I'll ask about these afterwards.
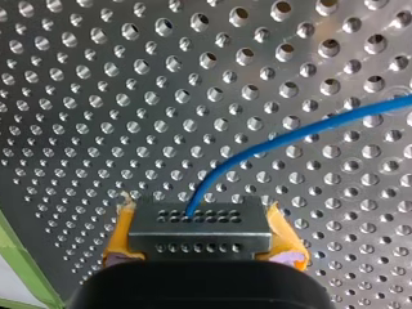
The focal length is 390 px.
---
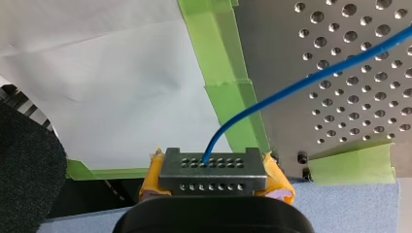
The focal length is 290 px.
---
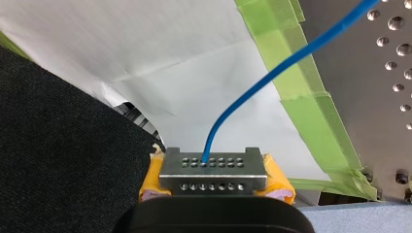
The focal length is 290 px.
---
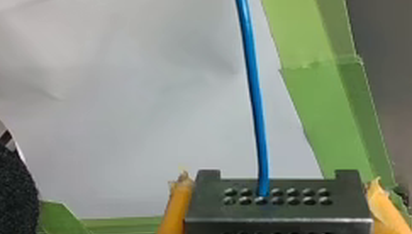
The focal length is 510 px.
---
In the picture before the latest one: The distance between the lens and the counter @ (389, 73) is 20.5 centimeters.
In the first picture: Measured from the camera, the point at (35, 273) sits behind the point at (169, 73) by 20.2 centimeters.
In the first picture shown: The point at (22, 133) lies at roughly 28.4 centimeters from the camera.
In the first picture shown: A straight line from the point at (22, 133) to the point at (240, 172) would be 16.4 centimeters long.
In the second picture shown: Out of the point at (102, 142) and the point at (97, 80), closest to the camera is the point at (97, 80).
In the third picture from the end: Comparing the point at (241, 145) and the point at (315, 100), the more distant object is the point at (241, 145).
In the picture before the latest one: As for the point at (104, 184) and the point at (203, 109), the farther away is the point at (104, 184).
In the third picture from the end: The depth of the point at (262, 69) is 24.2 centimeters.
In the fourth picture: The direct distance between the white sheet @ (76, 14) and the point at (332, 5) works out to 14.8 centimeters.
